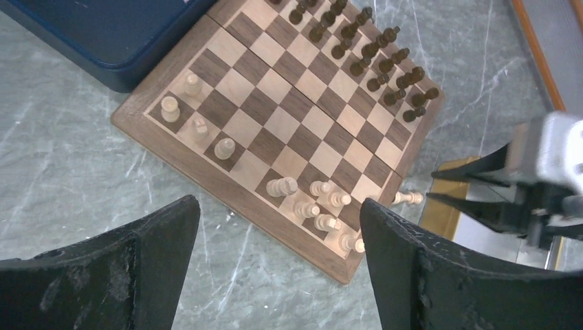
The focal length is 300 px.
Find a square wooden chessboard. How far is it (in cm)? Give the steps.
Location: (282, 100)
Endpoints: (188, 33), (400, 184)
Apparent size = √((400 − 188)² + (184 − 33)²) = 260 px
Real size ≈ 28.7 cm
Depth = focal length × real size ÷ apparent size = 300 × 28.7 ÷ 260 = 33.1 cm
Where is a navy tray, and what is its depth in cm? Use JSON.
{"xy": [114, 36], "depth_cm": 29.1}
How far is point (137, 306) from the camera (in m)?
0.091
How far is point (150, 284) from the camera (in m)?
0.099
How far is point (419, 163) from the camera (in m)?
0.404
